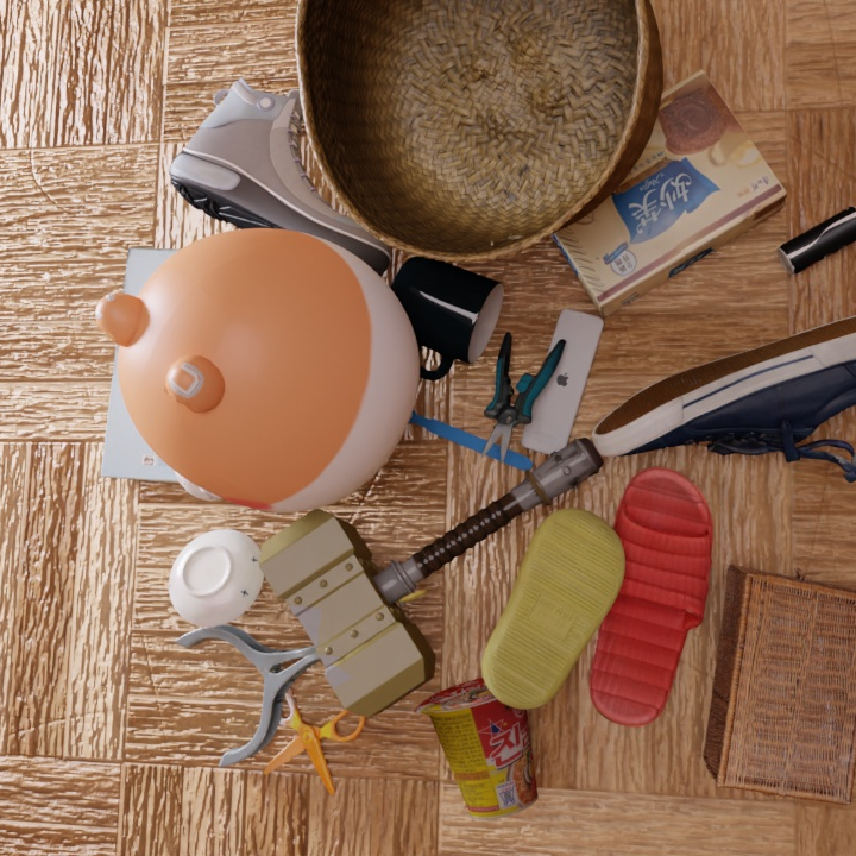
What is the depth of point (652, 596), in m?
0.993
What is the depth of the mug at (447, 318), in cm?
108.7
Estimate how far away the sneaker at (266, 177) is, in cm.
113.0
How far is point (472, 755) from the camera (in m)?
0.969
